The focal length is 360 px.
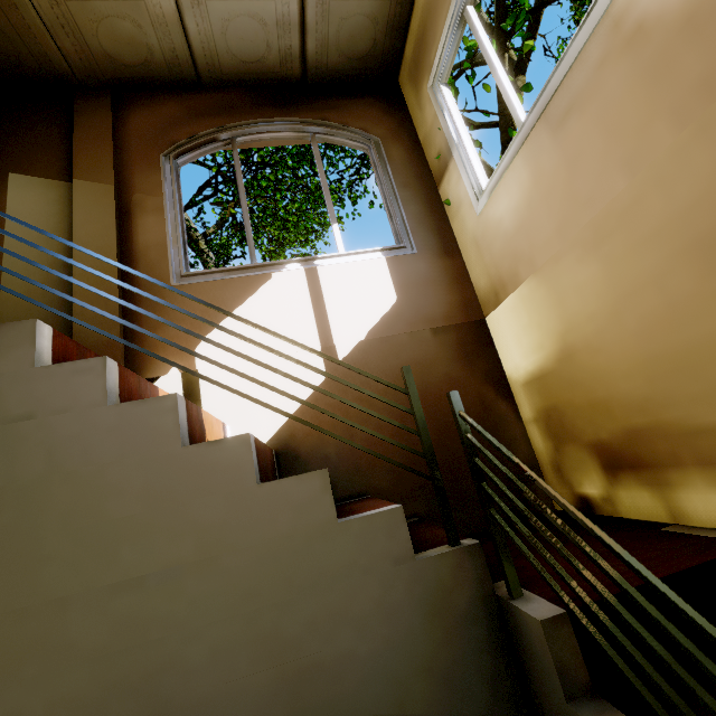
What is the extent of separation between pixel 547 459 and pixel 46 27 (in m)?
5.00

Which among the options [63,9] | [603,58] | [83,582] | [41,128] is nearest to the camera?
[83,582]

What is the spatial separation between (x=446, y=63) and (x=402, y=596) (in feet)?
12.1

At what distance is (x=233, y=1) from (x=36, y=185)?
85.3 inches

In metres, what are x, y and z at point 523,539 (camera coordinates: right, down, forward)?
(0.93, 1.02, 2.01)

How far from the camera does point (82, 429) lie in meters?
1.43

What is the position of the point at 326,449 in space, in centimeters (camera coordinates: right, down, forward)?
(-22, 63, 248)

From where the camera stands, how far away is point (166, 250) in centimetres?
283

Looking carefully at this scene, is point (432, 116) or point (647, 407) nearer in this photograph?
point (647, 407)

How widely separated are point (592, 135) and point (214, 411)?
2.69m

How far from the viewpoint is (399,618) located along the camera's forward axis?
4.42 ft

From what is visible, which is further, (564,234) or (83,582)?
(564,234)

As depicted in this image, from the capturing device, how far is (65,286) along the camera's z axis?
2639mm

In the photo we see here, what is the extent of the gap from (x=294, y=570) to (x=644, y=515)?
5.85 ft

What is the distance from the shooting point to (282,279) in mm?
2865

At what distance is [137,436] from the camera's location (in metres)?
1.44

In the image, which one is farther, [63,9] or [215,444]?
[63,9]

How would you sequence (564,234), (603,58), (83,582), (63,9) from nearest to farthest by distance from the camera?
(83,582) < (603,58) < (564,234) < (63,9)

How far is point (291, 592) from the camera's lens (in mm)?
1334

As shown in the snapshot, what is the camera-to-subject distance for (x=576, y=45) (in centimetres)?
173

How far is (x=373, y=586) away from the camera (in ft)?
4.50

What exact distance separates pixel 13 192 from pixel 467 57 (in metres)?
5.09

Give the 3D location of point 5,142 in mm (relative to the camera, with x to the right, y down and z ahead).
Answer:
(-2933, -1789, 2975)
